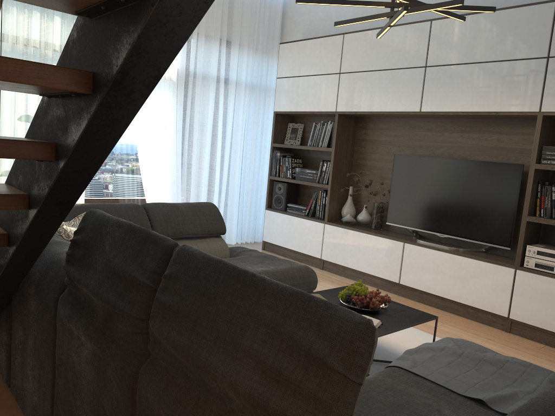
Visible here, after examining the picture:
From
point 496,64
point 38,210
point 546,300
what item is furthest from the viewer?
point 496,64

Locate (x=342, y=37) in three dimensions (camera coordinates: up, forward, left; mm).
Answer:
(1743, 4915, -668)

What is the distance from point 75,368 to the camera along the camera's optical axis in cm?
156

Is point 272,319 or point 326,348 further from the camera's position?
point 272,319

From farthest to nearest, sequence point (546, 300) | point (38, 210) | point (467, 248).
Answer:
1. point (467, 248)
2. point (546, 300)
3. point (38, 210)

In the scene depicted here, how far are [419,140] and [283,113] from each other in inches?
66.9

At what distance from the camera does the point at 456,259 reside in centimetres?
403

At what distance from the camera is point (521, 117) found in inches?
150

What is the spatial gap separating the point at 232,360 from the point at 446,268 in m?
3.50

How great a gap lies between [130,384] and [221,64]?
4.82m

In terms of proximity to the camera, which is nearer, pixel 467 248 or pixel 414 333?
pixel 414 333

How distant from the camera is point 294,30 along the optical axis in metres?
5.95

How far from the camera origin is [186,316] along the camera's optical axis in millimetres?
1101

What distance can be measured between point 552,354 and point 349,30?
12.2 feet

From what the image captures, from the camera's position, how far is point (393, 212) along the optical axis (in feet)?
15.5

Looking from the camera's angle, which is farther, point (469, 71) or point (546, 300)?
point (469, 71)

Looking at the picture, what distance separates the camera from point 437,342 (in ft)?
7.40

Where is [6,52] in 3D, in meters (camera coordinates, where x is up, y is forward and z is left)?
(0.61, 1.89, 1.07)

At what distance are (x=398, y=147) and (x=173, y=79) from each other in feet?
8.11

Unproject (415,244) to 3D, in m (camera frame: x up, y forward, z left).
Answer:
(-0.32, 4.33, -1.25)

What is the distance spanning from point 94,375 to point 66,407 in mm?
303

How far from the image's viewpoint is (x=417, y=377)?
1.89 m

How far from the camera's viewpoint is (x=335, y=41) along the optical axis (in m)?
4.99
